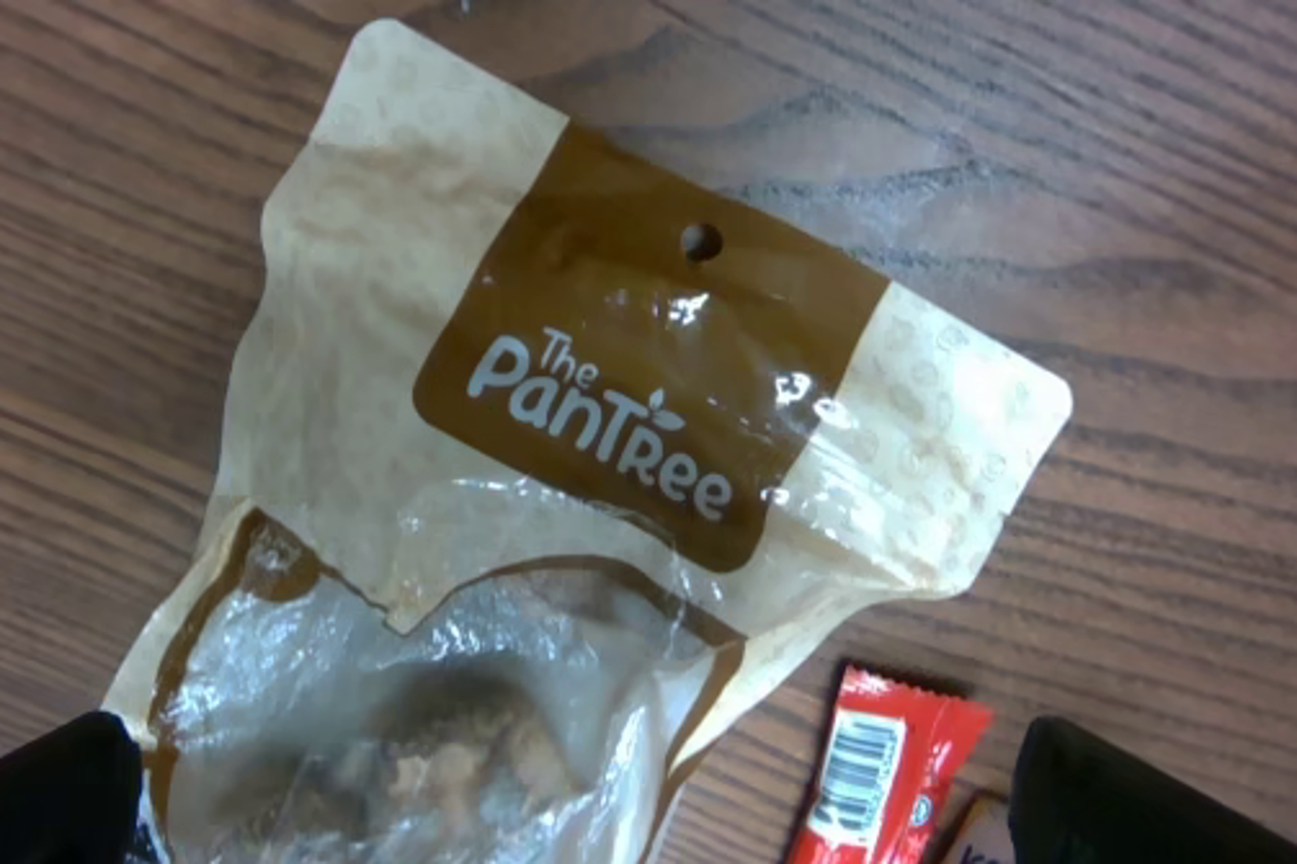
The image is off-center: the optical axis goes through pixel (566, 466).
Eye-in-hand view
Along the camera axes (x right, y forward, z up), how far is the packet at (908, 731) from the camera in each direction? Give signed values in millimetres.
(78, 188, -60)
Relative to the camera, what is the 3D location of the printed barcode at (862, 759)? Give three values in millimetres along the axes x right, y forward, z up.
(68, 189, -66)
